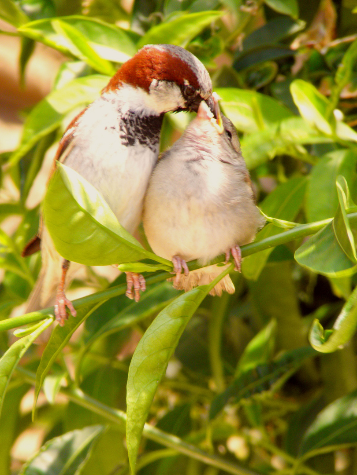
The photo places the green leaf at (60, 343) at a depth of 0.281m.
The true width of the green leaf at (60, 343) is 0.018m.
